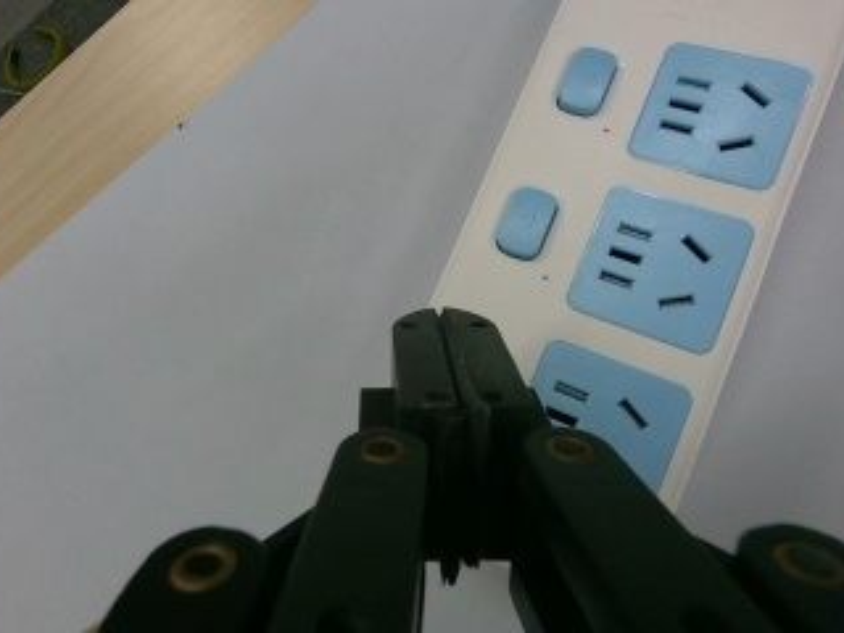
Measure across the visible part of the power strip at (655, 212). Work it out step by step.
True span ~ 6.9 cm
Edge pixels: (496, 153), (768, 254)
Span in the image = sqrt((768 - 496)**2 + (254 - 153)**2) = 290 px
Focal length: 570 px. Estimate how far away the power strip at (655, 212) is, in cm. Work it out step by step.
Distance = focal length * true span / span in the image = 570 * 6.9 / 290 = 13.6 cm
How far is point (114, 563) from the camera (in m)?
0.186
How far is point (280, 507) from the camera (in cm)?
17.7
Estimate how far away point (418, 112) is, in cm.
19.6
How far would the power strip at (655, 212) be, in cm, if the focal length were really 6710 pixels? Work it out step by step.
Distance = focal length * true span / span in the image = 6710 * 6.9 / 290 = 159.7 cm
